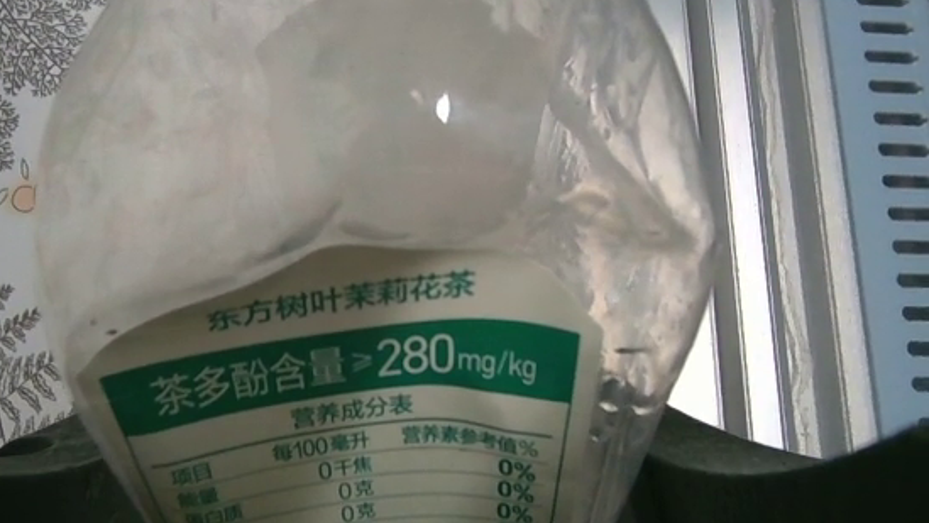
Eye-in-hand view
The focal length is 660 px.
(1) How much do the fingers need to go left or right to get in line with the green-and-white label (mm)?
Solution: Left by 3 millimetres.
